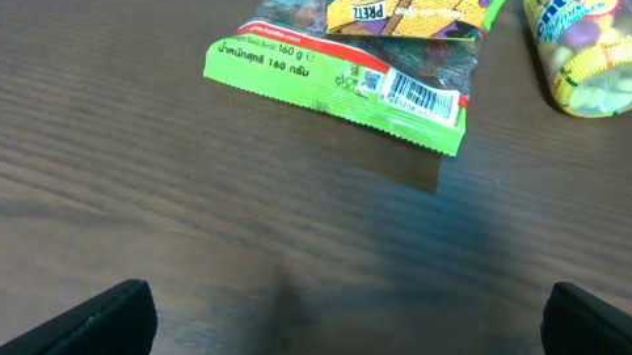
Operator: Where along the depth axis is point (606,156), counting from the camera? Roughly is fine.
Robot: 0.22 m.
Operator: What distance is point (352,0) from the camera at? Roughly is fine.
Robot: 0.20 m.
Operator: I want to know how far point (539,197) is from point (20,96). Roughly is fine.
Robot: 0.28 m.
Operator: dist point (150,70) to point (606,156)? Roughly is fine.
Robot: 0.26 m.
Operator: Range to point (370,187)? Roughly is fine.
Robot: 0.21 m.
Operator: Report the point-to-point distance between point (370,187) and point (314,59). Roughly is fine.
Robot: 0.07 m.
